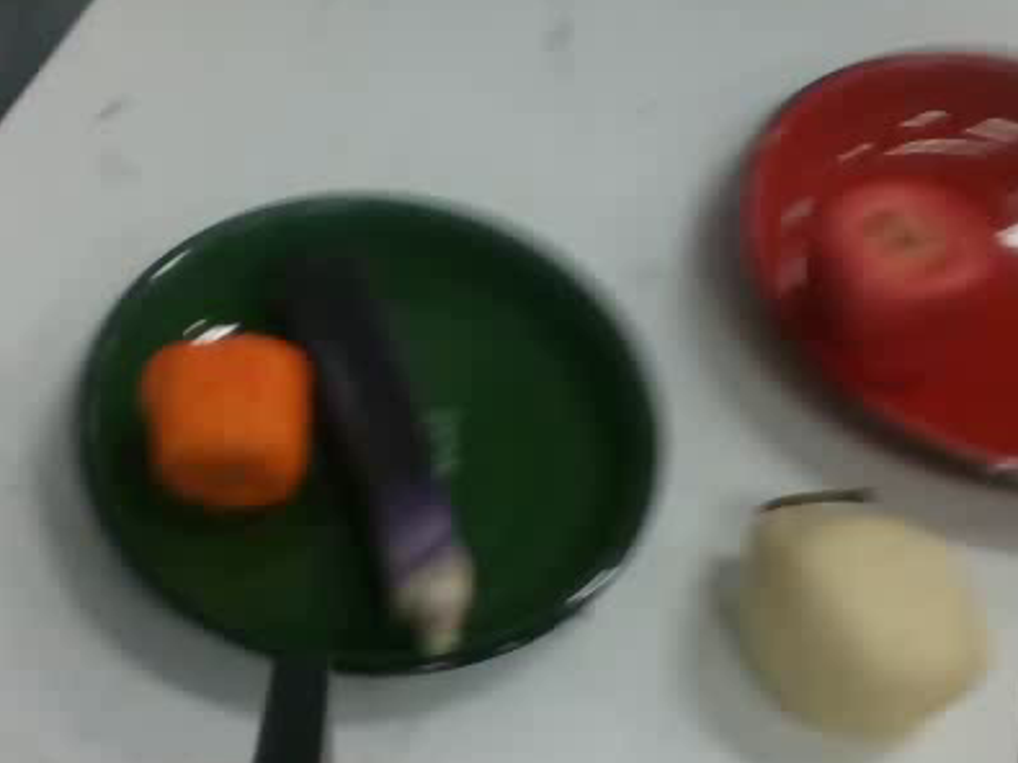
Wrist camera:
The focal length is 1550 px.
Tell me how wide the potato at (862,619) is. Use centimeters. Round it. 8
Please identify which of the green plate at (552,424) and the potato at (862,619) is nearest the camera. potato
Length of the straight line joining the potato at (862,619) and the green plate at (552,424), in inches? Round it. 6
